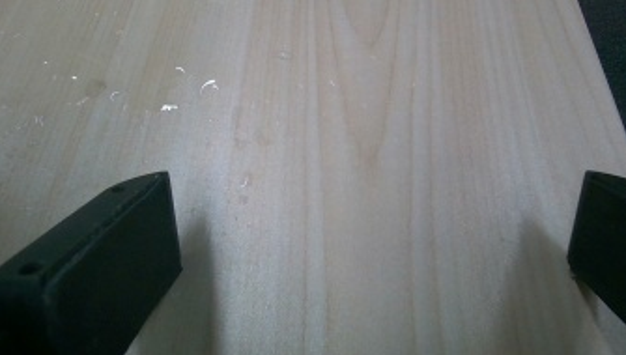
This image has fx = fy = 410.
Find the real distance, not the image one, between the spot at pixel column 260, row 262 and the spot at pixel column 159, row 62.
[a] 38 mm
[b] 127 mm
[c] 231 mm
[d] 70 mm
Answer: d
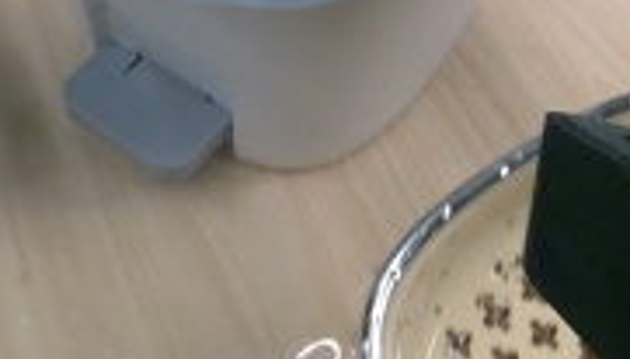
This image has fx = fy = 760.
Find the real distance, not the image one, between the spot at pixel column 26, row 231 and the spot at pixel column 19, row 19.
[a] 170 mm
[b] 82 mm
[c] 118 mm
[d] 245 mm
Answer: c
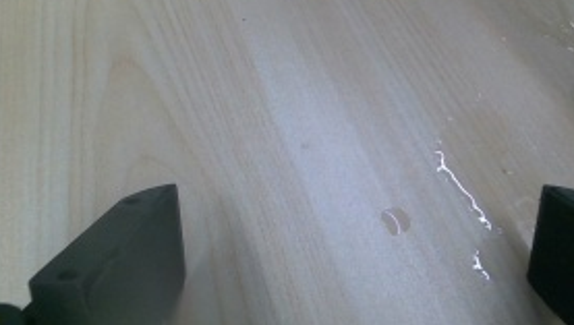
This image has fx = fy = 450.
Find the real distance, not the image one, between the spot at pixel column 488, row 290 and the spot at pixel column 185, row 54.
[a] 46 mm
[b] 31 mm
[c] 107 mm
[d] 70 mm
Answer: c
